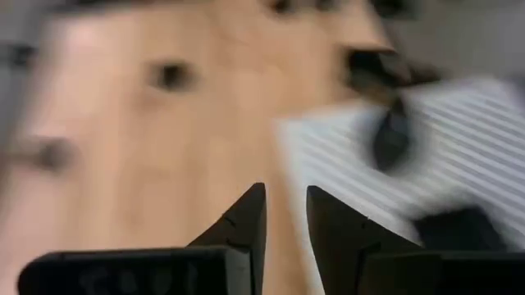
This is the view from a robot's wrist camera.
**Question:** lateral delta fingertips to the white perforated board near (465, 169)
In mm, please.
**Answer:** 160 to the right

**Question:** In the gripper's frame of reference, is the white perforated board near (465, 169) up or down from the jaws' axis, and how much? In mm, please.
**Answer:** 36 down

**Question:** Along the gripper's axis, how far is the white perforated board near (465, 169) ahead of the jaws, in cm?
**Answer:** 10.8

